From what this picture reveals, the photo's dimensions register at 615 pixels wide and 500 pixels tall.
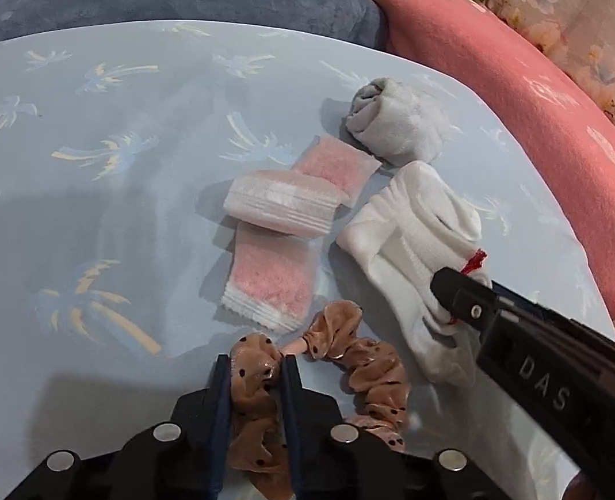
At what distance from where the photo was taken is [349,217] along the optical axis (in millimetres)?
177

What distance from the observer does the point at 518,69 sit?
0.405 m

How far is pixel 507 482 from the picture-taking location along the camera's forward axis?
126 millimetres

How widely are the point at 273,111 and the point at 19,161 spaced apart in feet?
0.498

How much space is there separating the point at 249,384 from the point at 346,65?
0.273 m

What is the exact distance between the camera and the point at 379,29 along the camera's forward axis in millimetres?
553

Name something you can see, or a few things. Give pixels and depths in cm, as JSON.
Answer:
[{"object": "rolled grey-white sock", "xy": [394, 123], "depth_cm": 18.0}, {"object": "tan dotted scrunchie", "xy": [366, 365], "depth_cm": 12.8}, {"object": "pink blanket", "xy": [510, 88], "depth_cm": 40.8}, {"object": "light-blue table", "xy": [21, 244], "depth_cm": 11.6}, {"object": "blue cushion", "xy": [165, 2], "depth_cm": 32.8}]

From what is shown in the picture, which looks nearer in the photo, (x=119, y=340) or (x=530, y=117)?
(x=119, y=340)

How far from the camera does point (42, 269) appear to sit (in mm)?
114

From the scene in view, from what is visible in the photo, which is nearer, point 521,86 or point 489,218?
point 489,218

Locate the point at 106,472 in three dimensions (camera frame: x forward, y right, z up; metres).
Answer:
(0.060, -0.045, -0.052)

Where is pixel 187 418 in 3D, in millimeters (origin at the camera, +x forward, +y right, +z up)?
(80, -30, -43)

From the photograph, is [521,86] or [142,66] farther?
[521,86]

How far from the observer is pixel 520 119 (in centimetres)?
41.0

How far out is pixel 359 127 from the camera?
0.193 meters

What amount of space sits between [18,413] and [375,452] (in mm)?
118

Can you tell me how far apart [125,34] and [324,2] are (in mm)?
373

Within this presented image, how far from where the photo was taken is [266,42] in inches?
10.42
